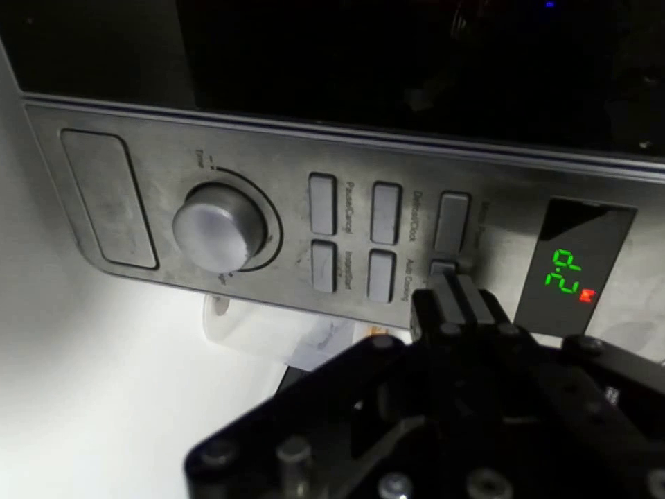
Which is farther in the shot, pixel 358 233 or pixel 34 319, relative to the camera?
pixel 34 319

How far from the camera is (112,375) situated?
31.3 cm

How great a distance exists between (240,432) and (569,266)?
0.113m

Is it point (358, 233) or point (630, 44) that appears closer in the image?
point (630, 44)

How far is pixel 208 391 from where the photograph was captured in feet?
1.497

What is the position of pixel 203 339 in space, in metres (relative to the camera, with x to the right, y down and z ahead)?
(-0.106, 0.074, 0.424)

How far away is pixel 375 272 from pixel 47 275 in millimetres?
159

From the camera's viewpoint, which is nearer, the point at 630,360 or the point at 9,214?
the point at 630,360

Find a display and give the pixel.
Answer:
[573,270]

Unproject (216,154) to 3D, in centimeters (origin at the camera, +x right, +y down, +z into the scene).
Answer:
(-3.8, -3.1, 17.1)

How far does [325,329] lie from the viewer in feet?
1.315

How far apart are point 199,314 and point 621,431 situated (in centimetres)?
36.3

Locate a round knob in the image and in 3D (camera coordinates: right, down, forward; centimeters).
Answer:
(220, 228), at (-3.8, -0.7, 17.7)

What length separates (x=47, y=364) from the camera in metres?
0.259

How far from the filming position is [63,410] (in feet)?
0.915

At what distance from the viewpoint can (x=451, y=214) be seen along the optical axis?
0.156 metres

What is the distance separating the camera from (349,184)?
162mm

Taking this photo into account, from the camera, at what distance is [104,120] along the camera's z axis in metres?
0.177

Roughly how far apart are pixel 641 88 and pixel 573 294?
6.7 cm
